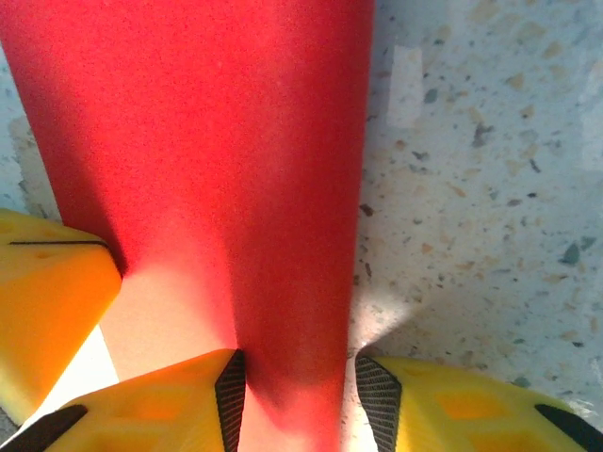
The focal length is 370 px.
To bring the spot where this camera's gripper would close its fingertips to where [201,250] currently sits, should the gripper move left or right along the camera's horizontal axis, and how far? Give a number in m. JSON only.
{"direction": "left", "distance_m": 0.026}

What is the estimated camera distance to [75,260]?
0.09 metres

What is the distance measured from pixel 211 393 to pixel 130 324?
0.06 metres

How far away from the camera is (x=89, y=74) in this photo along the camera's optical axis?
79 mm

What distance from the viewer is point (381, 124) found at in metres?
0.06

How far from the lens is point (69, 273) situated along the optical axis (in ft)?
0.29

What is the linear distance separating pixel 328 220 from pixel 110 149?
55 mm

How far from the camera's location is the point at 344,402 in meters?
0.10

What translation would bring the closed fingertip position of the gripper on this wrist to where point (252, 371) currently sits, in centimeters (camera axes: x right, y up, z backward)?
(-1.5, -0.3, -0.4)

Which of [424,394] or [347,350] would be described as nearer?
[424,394]

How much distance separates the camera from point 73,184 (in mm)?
96

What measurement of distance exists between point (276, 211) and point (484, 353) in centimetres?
5.2

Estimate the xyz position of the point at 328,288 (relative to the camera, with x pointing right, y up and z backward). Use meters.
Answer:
(0.005, -0.012, -0.076)

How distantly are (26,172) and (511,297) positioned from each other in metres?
0.12

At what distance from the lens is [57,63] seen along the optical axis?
0.264 feet

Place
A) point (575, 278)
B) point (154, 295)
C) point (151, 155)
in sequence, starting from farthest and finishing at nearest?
point (154, 295) → point (151, 155) → point (575, 278)

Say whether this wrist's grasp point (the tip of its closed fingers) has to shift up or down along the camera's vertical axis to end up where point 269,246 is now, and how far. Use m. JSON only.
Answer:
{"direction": "up", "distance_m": 0.031}

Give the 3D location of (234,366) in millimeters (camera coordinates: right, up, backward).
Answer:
(-15, -31, -82)

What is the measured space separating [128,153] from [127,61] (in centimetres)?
2.0

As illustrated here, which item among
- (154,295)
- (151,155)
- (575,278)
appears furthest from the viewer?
(154,295)

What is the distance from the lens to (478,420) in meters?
0.06

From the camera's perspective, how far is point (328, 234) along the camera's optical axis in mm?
70

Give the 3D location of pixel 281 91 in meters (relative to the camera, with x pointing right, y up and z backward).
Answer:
(-0.004, 0.023, -0.061)

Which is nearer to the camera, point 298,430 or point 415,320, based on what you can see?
point 415,320

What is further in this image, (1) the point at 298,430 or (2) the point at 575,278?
(1) the point at 298,430

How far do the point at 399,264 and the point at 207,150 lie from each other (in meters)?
0.04

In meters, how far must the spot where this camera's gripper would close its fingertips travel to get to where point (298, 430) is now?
0.02
